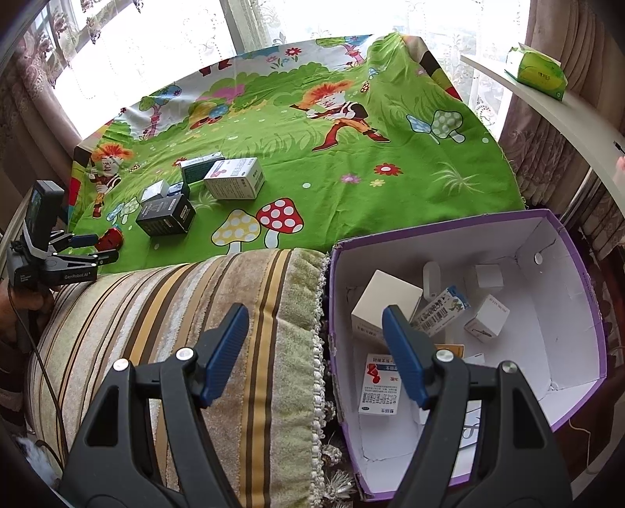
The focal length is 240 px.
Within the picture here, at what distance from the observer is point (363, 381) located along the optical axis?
218mm

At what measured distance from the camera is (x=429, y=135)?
29.2 centimetres

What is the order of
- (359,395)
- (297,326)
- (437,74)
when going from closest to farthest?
(297,326) → (359,395) → (437,74)

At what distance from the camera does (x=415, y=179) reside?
274mm

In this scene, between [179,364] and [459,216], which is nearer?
[179,364]

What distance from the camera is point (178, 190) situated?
1.027ft

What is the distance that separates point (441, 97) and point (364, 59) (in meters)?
0.27

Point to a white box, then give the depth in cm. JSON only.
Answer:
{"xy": [385, 299], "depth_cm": 20.5}

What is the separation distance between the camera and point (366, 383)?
0.21 m

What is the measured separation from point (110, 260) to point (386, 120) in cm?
47.0

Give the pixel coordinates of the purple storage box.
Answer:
(586,312)

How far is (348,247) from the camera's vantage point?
0.23m

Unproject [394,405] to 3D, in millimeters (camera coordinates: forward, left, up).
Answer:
(195, -79, -165)

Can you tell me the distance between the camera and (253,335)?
0.14 meters

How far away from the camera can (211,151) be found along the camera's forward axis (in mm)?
408

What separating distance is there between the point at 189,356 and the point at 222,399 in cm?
5.5

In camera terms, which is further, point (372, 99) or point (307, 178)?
point (372, 99)

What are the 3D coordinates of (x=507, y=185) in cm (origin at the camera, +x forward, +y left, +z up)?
(23.7, -25.2, 7.5)

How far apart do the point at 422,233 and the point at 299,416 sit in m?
0.20
